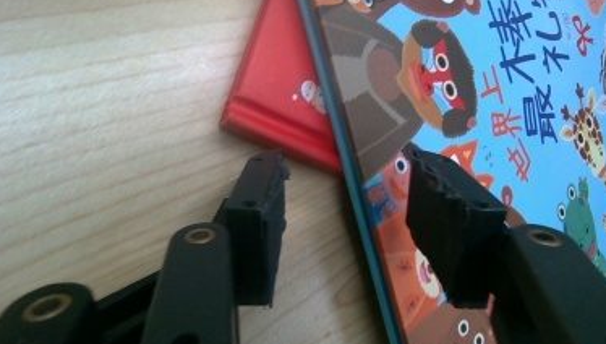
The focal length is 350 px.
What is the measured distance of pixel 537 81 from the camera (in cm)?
16.3

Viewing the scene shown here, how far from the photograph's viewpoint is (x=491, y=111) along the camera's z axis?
0.143 m

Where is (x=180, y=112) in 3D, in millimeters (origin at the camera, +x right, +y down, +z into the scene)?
(-36, -17, 104)

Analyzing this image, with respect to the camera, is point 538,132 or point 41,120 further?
point 538,132

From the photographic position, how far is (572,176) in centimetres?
17.0

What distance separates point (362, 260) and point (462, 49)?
0.304 ft

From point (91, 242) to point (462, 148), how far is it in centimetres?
12.1

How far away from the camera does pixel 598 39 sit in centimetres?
20.2

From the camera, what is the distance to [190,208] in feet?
0.334

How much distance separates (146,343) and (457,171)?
75 mm

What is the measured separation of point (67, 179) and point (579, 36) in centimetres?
24.8

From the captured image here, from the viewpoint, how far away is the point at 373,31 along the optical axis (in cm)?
11.8

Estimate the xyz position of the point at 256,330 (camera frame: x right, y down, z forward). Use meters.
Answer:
(-0.014, 0.048, 0.107)

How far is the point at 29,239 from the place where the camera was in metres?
0.084

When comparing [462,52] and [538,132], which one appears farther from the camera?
[538,132]

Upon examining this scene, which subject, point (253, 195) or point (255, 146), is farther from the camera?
point (255, 146)

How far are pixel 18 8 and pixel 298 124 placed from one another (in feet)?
0.252

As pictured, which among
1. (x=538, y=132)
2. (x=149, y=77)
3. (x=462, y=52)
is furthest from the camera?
(x=538, y=132)

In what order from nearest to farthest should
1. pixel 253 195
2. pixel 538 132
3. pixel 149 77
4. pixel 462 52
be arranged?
pixel 253 195 < pixel 149 77 < pixel 462 52 < pixel 538 132

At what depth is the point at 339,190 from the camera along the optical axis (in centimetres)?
12.6

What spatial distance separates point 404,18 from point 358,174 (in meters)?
0.061

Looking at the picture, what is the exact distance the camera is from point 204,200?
0.341ft

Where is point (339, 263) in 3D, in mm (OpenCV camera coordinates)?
(13, 32, 123)
